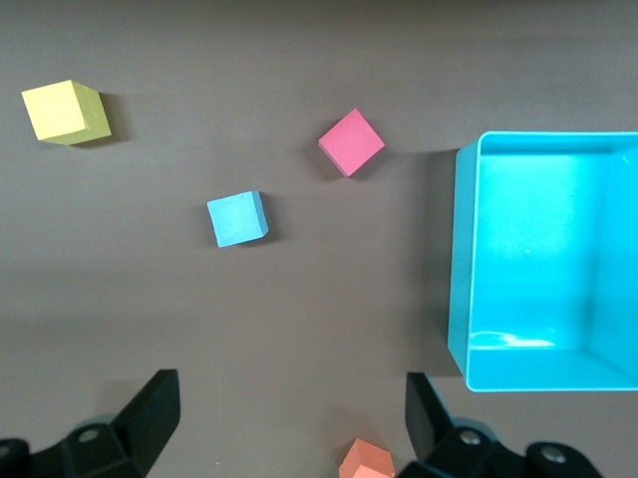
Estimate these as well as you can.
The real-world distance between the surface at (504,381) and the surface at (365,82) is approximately 43.8 centimetres.
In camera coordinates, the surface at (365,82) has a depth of 52.7 centimetres.
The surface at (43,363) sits 58.1 centimetres from the camera.
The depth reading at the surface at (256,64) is 52.2 centimetres.
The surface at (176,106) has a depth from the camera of 52.9 centimetres.
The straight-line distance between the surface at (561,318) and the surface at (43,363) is 78.6 centimetres.
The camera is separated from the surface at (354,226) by 55.6 centimetres.
